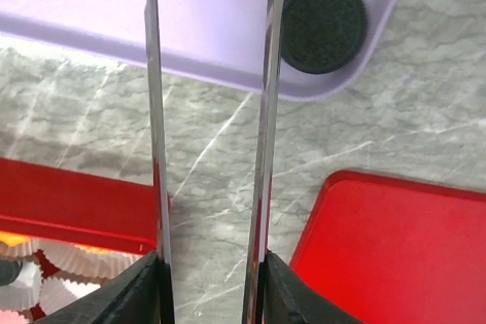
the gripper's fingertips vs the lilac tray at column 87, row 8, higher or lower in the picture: lower
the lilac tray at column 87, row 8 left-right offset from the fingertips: 67 mm left
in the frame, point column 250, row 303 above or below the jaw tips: below
